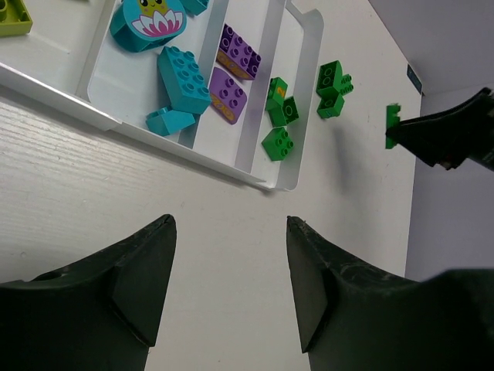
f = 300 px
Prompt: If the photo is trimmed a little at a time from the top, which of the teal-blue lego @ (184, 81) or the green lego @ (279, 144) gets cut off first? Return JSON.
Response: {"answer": "the teal-blue lego"}

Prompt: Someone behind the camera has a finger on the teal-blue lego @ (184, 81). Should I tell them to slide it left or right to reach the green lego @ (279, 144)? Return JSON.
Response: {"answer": "right"}

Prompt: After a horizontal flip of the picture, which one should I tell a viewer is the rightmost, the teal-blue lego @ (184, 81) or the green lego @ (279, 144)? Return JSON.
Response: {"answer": "the teal-blue lego"}

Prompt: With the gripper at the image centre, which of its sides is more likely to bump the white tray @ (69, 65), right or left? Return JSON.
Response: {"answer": "left"}

